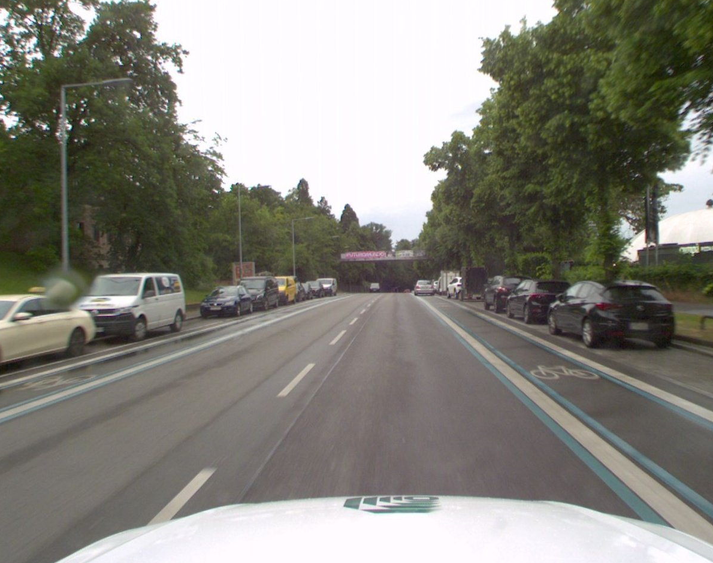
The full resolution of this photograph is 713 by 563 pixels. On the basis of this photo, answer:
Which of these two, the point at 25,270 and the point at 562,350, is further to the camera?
the point at 25,270

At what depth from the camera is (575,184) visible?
19457 millimetres

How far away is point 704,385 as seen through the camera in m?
7.65

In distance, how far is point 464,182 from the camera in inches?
1370

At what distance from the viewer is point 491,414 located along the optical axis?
251 inches

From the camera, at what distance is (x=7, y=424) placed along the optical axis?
683cm

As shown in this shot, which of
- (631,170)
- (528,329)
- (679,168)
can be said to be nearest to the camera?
(528,329)

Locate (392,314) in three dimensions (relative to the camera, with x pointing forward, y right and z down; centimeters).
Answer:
(2347, 157, 132)

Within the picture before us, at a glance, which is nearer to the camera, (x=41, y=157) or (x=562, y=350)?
(x=562, y=350)

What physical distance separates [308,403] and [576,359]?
5.42m

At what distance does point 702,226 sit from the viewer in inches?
1297

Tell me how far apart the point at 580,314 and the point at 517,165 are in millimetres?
15856

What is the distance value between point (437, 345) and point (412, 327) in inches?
174

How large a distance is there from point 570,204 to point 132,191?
29397 mm

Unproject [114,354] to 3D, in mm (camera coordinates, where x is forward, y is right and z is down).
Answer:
(13611, -5469, 1654)

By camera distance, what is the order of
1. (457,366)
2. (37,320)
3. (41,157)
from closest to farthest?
(457,366) < (37,320) < (41,157)

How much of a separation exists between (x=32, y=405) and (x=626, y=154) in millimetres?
19315

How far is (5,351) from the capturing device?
11304mm

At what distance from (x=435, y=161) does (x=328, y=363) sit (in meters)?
26.8

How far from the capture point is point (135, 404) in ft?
25.2

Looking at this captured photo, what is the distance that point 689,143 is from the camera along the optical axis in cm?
1745

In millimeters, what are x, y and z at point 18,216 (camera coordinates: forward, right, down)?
(37471, -21028, -4038)

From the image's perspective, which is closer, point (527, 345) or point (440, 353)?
point (440, 353)
